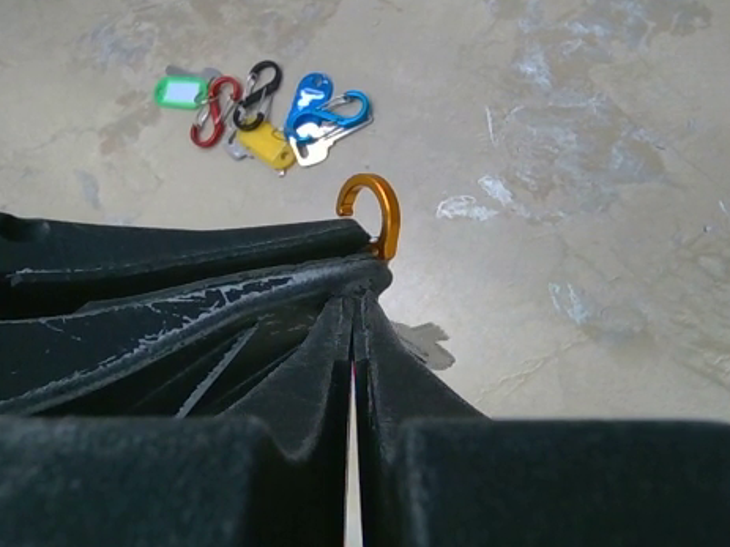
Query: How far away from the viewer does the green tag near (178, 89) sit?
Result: About 42.9 cm
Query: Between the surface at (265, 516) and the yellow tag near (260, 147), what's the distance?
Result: About 37.1 cm
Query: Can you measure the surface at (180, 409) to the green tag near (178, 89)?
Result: About 34.5 cm
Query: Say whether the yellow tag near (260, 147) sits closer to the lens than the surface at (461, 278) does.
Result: No
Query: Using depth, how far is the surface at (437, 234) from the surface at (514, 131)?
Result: About 7.0 cm
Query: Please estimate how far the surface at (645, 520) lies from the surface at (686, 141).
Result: About 31.8 cm
